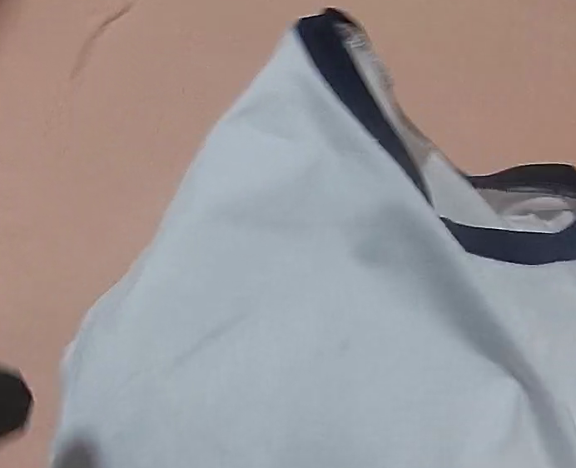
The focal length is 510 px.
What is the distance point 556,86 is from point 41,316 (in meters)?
0.38

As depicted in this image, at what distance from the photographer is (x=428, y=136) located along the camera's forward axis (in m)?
0.29

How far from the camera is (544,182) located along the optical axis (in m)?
0.27

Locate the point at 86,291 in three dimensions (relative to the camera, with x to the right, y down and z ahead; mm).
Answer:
(-94, 25, 226)

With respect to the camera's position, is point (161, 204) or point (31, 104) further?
point (31, 104)

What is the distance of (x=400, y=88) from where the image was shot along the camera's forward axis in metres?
0.33

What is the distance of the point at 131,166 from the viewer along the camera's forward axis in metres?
0.28

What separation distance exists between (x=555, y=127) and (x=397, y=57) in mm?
117

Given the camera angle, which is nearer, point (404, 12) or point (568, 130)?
point (568, 130)

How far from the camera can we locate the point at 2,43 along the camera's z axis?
40.4 cm

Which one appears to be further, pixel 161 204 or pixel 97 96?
pixel 97 96

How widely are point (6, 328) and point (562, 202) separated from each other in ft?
0.97

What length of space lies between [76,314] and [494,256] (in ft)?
0.63

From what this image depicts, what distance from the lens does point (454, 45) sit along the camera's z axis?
1.199ft

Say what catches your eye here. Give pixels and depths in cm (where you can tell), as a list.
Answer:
- light blue T-shirt [388, 361]
- pink bed [163, 37]: 37.5 cm

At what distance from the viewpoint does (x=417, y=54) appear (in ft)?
1.16

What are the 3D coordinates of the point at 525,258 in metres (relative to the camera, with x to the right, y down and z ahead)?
(0.113, 0.006, 0.226)

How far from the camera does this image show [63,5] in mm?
440
